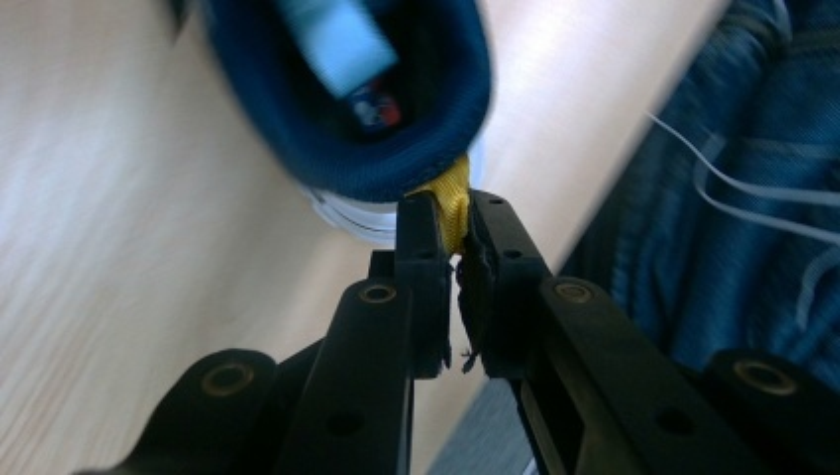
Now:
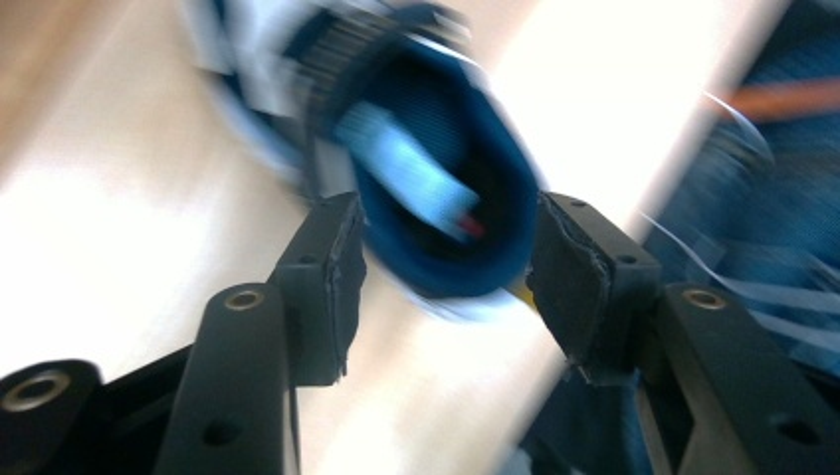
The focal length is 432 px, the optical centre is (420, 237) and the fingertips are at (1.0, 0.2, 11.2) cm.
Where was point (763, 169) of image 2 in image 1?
[778, 44]
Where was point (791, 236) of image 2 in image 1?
[821, 127]
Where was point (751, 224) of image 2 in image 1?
[763, 114]
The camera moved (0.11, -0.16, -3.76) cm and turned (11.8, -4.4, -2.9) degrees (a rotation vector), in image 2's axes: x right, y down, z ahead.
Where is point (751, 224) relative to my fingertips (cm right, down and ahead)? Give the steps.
In image 1: (763, 114)
Lens distortion: small
Corrected for the turn = (763, 114) rotated by (-11.8, 4.4, 2.9) degrees = (812, 220)
Disparity in x = 812 - 751 = 61 px
Pixels from centre = 812 - 420 = 392 px
Depth = (focal length * move right - pixels from centre * move ahead) / disparity = (432 * 0.11 - 392 * (-3.76)) / 61 = (47.52 - (-1473.92)) / 61 = 1521.44 / 61 = 24.9 cm
Right of the camera ~ 19.4 cm
Down from the camera ~ -0.8 cm
Offset = (right, down, depth) - fingertips = (19.4, -0.8, 24.9) - (1.0, 0.2, 11.2) = (18.4, -1.0, 13.7) cm
Would closing now pinch that exact spot? no
